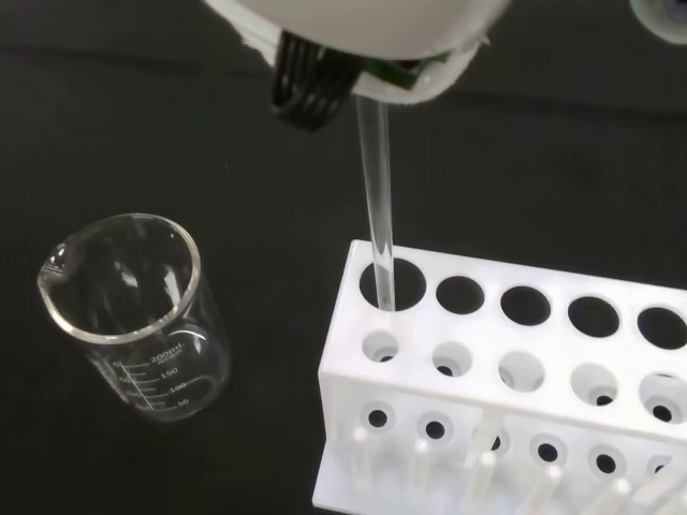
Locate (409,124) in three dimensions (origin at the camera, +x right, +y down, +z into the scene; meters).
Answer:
(0.046, -0.098, 0.479)

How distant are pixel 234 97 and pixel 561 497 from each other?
0.353 meters

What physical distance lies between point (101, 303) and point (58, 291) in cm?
2.9

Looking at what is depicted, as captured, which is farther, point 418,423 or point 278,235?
point 278,235

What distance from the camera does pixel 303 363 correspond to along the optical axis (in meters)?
0.371

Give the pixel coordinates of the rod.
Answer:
(376, 193)

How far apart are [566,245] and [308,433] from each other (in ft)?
0.655

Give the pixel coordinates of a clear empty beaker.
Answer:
(134, 315)

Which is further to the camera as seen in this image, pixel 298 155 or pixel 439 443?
pixel 298 155

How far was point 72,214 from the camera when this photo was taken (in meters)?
0.436

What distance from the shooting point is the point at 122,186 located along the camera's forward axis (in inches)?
17.68

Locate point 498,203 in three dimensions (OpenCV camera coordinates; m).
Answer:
(0.100, -0.036, 0.435)

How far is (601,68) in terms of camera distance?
0.510 m

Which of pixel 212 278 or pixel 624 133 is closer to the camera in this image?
pixel 212 278

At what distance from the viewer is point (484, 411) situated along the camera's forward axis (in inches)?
10.64

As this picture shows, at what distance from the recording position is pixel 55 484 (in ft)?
1.100

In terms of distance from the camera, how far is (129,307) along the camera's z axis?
0.340 meters

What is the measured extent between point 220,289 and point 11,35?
1.048 feet

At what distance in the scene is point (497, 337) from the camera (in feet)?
0.916
